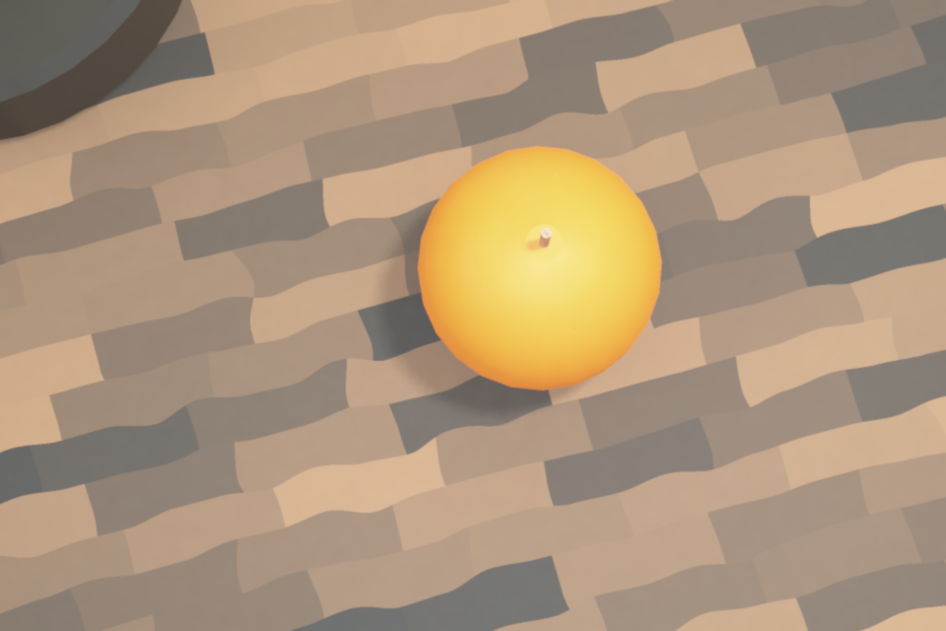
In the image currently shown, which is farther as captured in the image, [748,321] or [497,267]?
[748,321]

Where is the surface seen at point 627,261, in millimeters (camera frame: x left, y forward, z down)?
(-37, 355, -13)

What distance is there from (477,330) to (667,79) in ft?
0.355

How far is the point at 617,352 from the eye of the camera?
1.201ft

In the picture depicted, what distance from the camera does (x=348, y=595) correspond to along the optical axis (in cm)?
39.1

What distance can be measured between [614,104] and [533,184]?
0.072 meters

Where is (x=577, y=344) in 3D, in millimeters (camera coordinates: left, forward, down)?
(-25, 355, 7)

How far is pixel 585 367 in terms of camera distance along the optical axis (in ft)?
1.191

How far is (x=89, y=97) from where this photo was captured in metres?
0.406

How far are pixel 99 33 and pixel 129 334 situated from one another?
0.082m

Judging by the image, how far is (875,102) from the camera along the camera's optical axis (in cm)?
41.6

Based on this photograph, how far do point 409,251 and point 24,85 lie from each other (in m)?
0.111

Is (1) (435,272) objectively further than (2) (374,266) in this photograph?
No

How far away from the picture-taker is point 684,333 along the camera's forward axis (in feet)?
1.325

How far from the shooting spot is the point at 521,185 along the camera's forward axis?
1.166 feet

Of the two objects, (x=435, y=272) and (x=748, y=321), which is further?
(x=748, y=321)

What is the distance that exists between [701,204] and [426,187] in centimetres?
7.7

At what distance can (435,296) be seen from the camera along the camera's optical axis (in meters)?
0.363

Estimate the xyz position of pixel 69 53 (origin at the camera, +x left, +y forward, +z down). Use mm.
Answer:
(106, 384, -69)

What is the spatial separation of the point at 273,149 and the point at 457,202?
0.077 meters

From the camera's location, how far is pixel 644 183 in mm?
412
